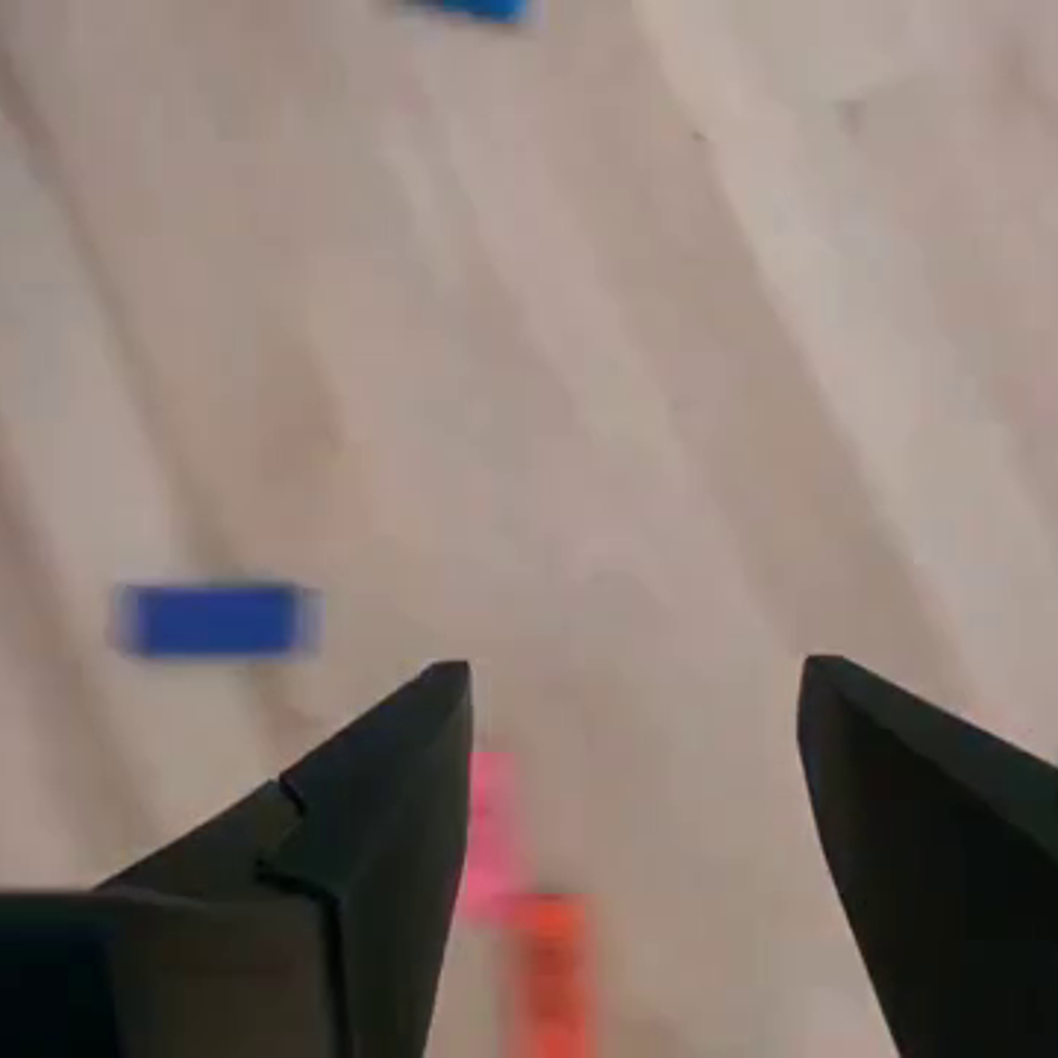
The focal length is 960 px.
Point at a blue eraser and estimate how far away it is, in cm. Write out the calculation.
Pixel: (213, 615)
Endpoints: (116, 618), (315, 618)
Apparent size = 315 - 116 = 199 px
Real size ≈ 5.8 cm
Distance = focal length × real size / apparent size = 960 × 5.8 / 199 = 28.0 cm
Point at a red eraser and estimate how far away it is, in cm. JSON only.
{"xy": [545, 971], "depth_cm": 27.0}
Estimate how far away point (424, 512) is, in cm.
28.6
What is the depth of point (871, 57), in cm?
31.5
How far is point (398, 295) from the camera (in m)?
0.294
